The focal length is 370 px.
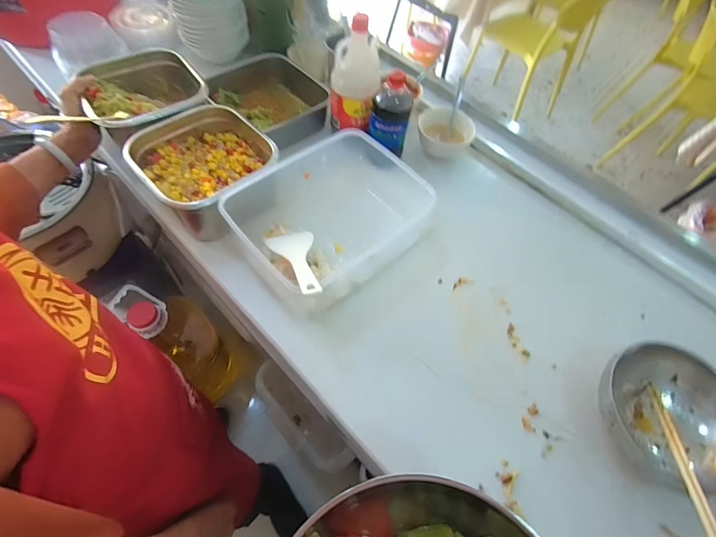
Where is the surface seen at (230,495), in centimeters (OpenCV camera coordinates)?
(-20.2, 36.0, 57.9)

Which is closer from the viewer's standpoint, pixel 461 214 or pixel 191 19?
pixel 461 214

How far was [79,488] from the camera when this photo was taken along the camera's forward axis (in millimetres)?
335

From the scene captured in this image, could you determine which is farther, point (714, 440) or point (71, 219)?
point (71, 219)

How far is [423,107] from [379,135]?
0.169 metres

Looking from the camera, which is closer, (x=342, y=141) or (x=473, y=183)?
(x=342, y=141)

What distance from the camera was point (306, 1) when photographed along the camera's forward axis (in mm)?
822

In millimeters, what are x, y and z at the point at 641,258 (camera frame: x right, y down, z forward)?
(464, -16, 600)

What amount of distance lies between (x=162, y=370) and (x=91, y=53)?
711mm

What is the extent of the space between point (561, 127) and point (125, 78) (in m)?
2.086

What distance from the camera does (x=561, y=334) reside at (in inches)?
21.36

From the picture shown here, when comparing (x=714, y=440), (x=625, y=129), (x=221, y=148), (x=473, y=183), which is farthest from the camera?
(x=625, y=129)

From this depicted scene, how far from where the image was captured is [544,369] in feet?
1.678

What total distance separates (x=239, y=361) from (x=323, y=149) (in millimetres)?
923

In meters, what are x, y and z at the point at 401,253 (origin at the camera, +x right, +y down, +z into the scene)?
(0.068, -0.024, 0.574)

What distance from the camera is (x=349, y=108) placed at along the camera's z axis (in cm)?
64.3

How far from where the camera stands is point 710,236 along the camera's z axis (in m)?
1.323

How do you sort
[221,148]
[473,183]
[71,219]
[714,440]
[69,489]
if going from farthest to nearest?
[71,219]
[473,183]
[221,148]
[714,440]
[69,489]

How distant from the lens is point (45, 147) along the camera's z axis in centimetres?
55.4

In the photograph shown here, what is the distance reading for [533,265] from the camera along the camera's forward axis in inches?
23.44

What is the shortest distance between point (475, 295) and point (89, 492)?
1.687 feet

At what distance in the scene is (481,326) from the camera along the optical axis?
0.538 m

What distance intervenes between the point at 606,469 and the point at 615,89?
222.0 cm
